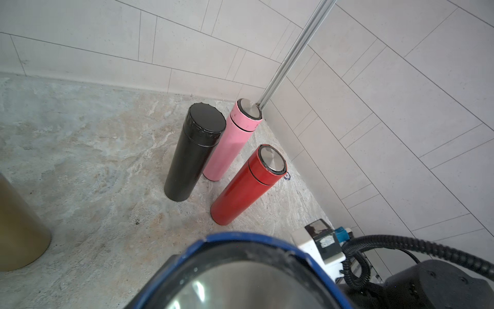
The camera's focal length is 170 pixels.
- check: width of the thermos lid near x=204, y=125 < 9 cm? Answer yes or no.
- yes
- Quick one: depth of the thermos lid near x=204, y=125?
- 255 mm
